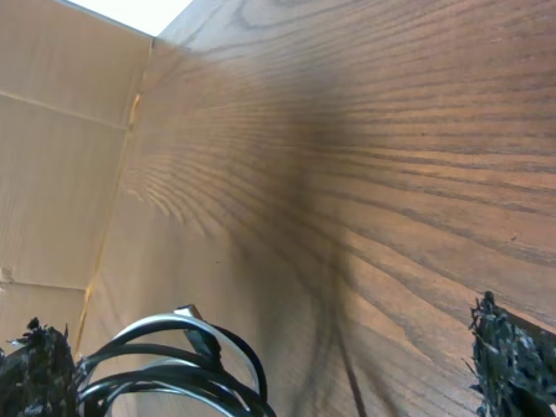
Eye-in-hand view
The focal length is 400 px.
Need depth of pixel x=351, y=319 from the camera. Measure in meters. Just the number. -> 0.21
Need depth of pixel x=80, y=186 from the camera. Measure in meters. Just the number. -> 0.87
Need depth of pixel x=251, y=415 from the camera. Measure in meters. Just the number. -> 0.19
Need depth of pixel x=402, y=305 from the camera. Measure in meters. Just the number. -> 0.19
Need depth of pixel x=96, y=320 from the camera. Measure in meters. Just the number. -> 0.80
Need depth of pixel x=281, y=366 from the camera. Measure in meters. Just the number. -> 0.26
